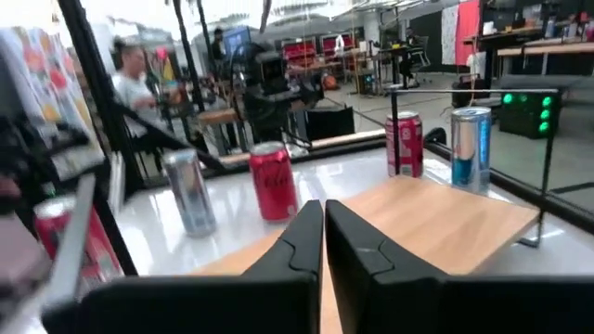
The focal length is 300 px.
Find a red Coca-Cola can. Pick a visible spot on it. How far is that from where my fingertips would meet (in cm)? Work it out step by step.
Where the fingertips would meet: pixel (322, 218), depth ≈ 10.9 cm
Red Coca-Cola can: pixel (269, 161), depth ≈ 46.2 cm
Ahead = object depth - fingertip depth = 46.2 - 10.9 = 35.3 cm
Right of the fingertips ≈ -4.7 cm
Down from the fingertips ≈ -2.7 cm
Distance = √(ahead² + right² + down²) = √(35.3² + (-4.7)² + (-2.7)²) = 35.7 cm
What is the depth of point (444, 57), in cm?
430.1
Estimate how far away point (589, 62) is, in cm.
302.6
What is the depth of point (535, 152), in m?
3.006
